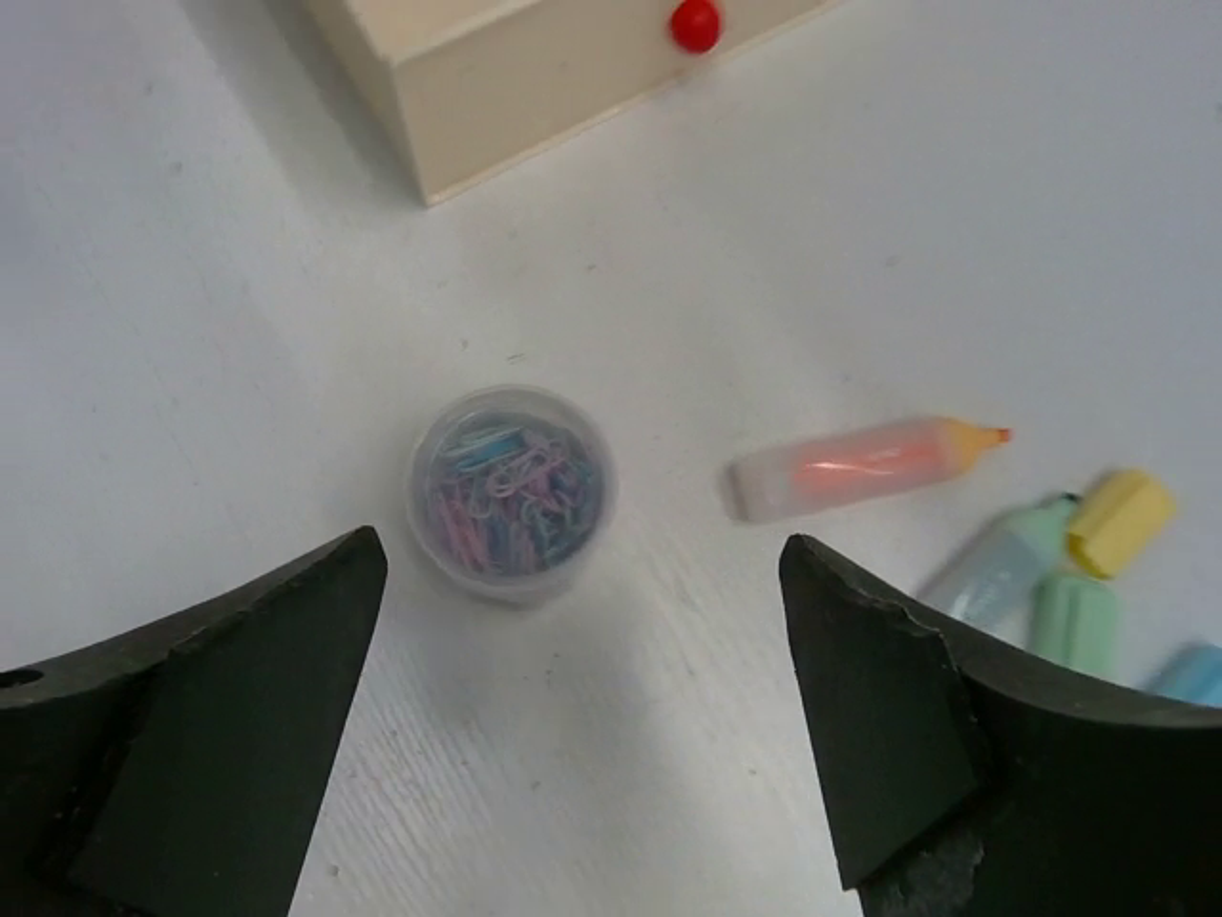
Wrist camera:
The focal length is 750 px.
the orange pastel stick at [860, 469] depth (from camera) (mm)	259
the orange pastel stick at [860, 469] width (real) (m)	0.025
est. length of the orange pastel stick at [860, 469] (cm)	10.7
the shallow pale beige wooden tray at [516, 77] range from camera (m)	0.240
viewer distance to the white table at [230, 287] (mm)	262
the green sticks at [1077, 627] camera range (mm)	251
